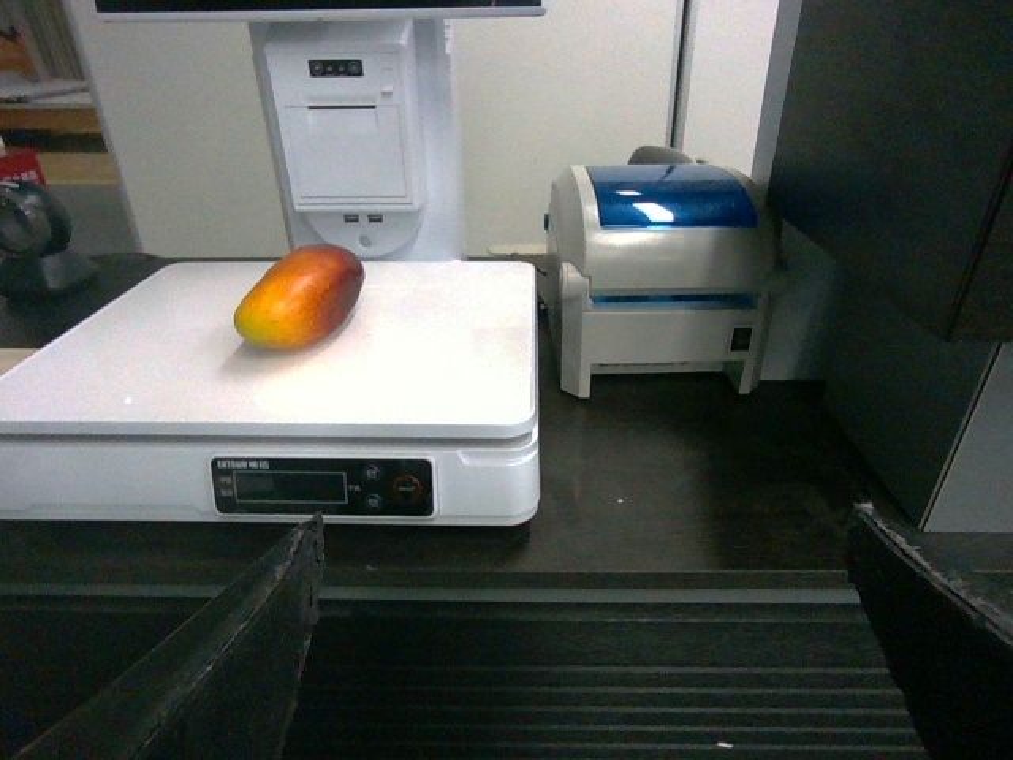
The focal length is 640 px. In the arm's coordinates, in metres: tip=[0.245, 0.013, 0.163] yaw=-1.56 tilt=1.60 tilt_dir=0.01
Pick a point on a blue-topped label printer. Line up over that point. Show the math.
Blue-topped label printer: at (662, 277)
Where the gripper would land: below the picture
Gap right in the picture ≈ 0.092 m
Gap up in the picture ≈ 0.405 m
Picture right, in the arm's axes = (cos(yaw), sin(yaw)) = (cos(-1.56), sin(-1.56)) = (0.011, -1.000)
Picture up, in the arm's axes = (-sin(yaw), cos(yaw)) = (1.000, 0.011)
Move = gap right × picture right + gap up × picture up = 0.092 × (0.011, -1.000) + 0.405 × (1.000, 0.011) = (0.406, -0.088) m
Target = tip + move = (0.245, 0.013) + (0.406, -0.088) = (0.651, -0.075) m
Length of the move = √(0.406² + (-0.088)²) = 0.415 m
Lined up before moving (within 0.02 m)? 0.415 ≥ 0.02, so no
